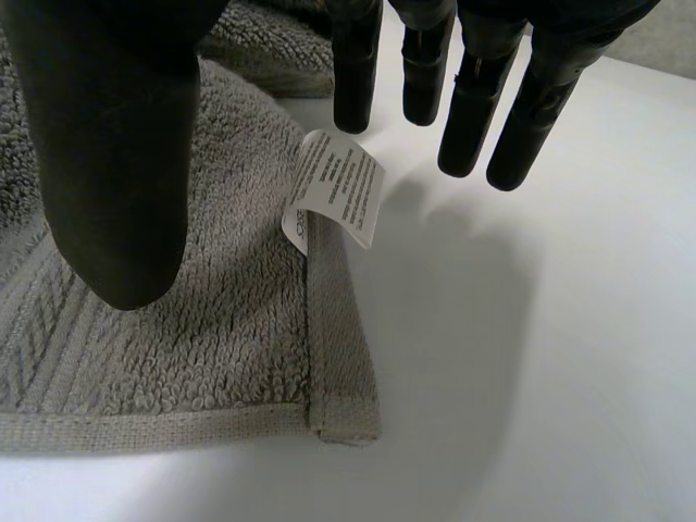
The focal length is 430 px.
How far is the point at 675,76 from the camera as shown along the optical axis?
50.2 centimetres

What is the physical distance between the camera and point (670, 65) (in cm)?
51.3

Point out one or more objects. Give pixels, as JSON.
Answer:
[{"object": "white label", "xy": [335, 202]}]

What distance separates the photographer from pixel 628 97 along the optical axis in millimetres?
435
